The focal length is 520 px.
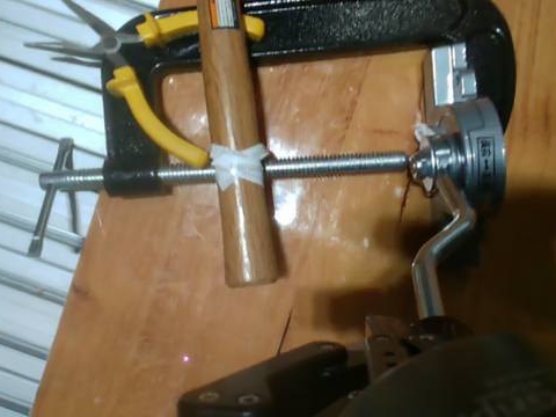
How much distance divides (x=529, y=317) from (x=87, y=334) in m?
0.34

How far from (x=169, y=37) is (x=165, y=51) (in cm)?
1.2

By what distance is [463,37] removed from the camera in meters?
0.37

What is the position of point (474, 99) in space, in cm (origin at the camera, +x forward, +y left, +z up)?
(33.6, -12.7, 7.1)

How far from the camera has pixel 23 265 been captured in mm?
414

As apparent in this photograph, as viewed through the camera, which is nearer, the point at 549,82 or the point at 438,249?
the point at 438,249

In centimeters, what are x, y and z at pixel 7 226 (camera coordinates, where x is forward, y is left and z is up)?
(41.4, 20.9, -1.4)

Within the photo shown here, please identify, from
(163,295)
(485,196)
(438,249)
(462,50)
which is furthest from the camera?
(163,295)

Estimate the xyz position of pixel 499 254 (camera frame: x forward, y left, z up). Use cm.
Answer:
(38.7, -16.6, -3.4)

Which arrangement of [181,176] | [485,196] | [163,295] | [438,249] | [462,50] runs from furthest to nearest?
1. [163,295]
2. [181,176]
3. [462,50]
4. [485,196]
5. [438,249]

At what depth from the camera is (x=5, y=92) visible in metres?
0.41

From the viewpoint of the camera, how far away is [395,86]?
39.2 centimetres

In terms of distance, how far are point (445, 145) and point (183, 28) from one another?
199 mm

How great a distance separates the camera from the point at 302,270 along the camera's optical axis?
0.40m

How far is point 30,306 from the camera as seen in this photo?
0.41 meters

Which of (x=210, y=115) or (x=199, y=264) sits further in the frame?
(x=199, y=264)

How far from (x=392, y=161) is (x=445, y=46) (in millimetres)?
84

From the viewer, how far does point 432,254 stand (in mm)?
261

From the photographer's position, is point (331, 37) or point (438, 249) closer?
point (438, 249)

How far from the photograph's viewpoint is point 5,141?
0.41 metres

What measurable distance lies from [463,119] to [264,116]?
0.503ft

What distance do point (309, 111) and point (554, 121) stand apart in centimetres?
18.1

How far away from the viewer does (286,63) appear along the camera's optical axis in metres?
0.40
